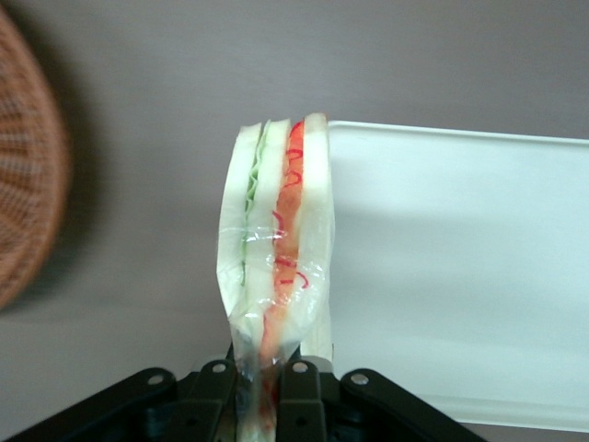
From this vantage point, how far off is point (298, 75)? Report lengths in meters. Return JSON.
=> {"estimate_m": 0.283}
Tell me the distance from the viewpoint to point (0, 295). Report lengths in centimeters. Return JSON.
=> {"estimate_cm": 26.7}
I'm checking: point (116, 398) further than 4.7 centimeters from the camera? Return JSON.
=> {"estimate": true}
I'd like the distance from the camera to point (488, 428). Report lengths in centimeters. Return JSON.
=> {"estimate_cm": 34.6}
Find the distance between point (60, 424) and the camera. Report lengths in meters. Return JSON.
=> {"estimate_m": 0.091}
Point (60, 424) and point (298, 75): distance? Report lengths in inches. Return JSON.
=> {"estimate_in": 10.4}
